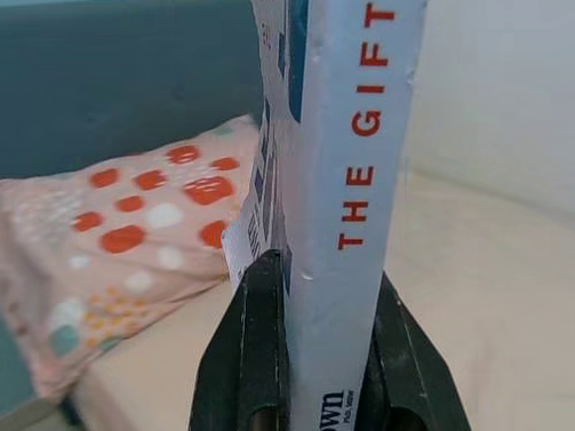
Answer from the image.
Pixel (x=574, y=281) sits 784 mm from the camera.
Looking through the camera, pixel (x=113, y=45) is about 854 mm away.
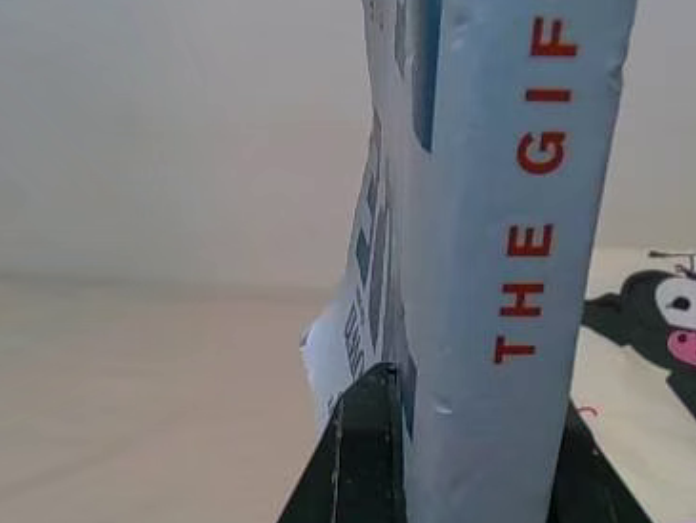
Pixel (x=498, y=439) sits 62 mm from the camera.
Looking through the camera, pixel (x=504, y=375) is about 61 mm away.
